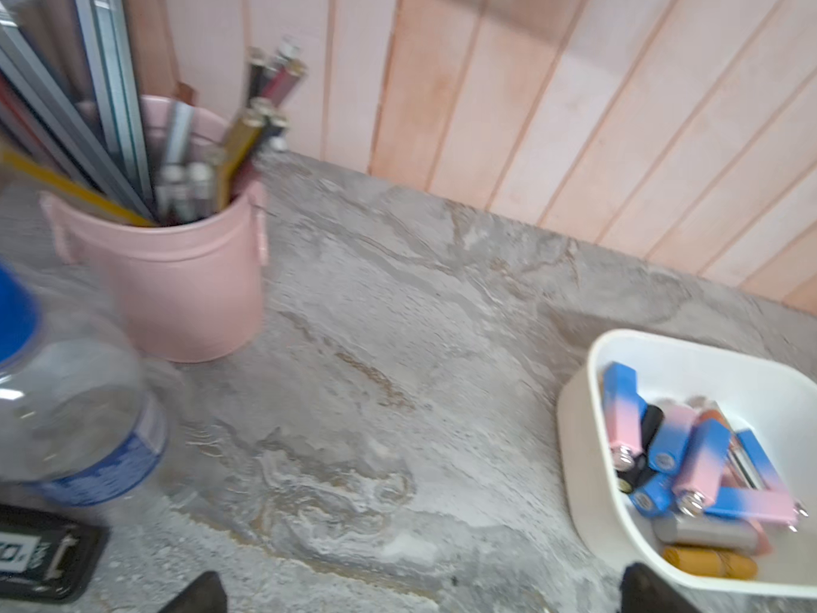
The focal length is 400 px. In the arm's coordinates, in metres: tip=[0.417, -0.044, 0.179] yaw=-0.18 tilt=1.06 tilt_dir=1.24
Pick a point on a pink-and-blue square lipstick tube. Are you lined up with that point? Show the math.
Pink-and-blue square lipstick tube: at (623, 403)
Spot straight below the gripper: (347, 609)
Gap right in the picture ≈ 0.189 m
Gap up in the picture ≈ 0.125 m
Picture right, in the arm's axes = (cos(yaw), sin(yaw)) = (cos(-0.18), sin(-0.18)) = (0.984, -0.179)
Picture up, in the arm's axes = (-sin(yaw), cos(yaw)) = (0.179, 0.984)
Move = gap right × picture right + gap up × picture up = 0.189 × (0.984, -0.179) + 0.125 × (0.179, 0.984) = (0.208, 0.089) m
New position = tip + move = (0.417, -0.044) + (0.208, 0.089) = (0.625, 0.045) m
Length of the move = √(0.208² + 0.089²) = 0.226 m
Lined up (within 0.02 m)? 0.226 ≥ 0.02, so no
